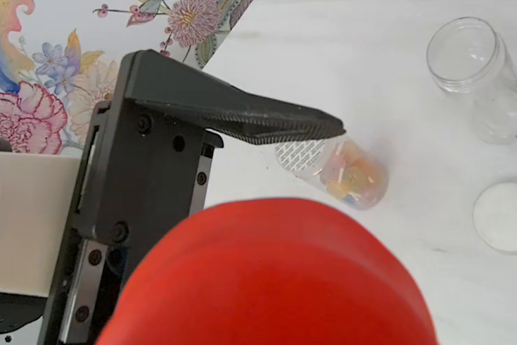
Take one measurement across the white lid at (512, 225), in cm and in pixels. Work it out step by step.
Real size ~ 6.0 cm
Edges: (509, 177), (514, 254)
Apparent size = sqrt((514 - 509)**2 + (254 - 177)**2) = 77 px
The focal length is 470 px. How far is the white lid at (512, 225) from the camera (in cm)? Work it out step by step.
Depth = focal length * real size / apparent size = 470 * 6.0 / 77 = 36.6 cm
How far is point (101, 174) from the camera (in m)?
0.165
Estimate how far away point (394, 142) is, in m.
0.491
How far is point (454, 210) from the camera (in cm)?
42.7
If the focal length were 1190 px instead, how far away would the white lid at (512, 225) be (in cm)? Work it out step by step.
Depth = focal length * real size / apparent size = 1190 * 6.0 / 77 = 92.7 cm
